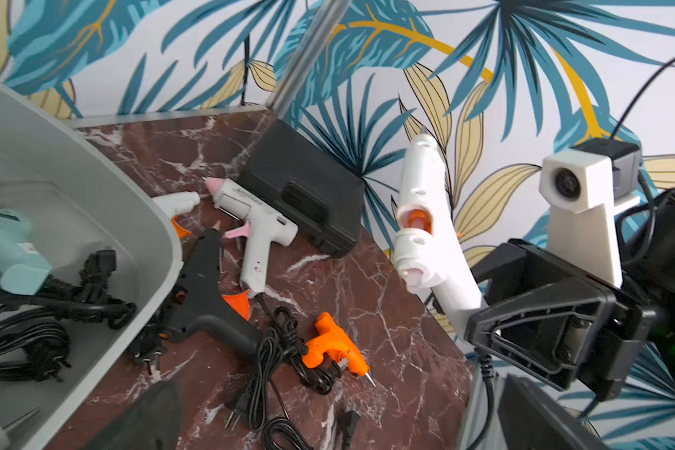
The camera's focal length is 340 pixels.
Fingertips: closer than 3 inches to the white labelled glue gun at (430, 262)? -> No.
